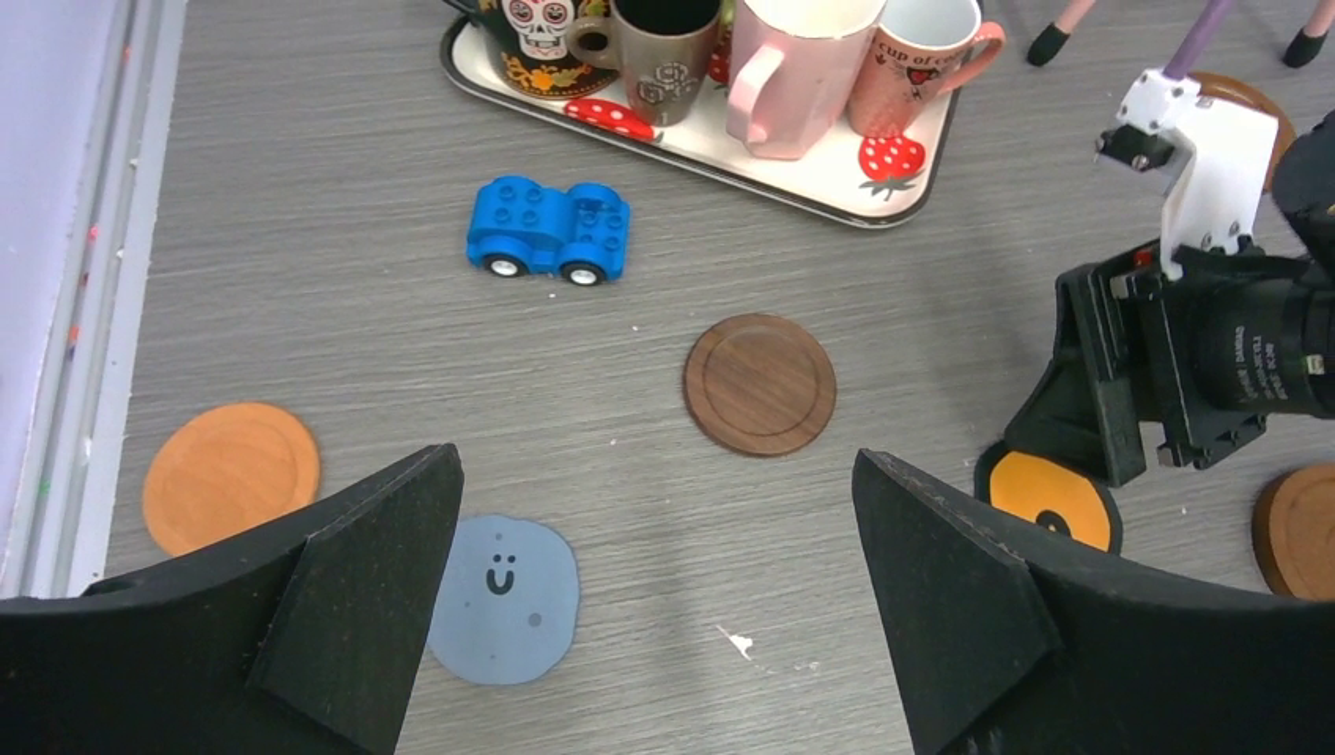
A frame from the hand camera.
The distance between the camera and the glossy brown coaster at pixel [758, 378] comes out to 0.400 m.
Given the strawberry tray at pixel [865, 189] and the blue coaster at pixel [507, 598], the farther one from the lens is the strawberry tray.
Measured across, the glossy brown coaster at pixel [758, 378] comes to 0.089 m.
